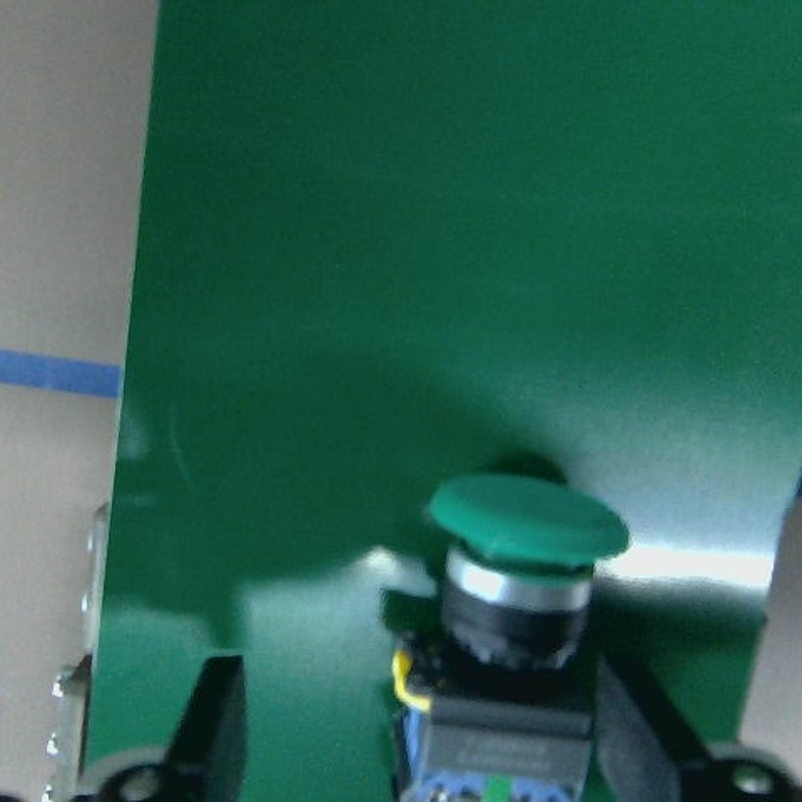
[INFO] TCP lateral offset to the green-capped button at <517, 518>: 1.8 cm to the right
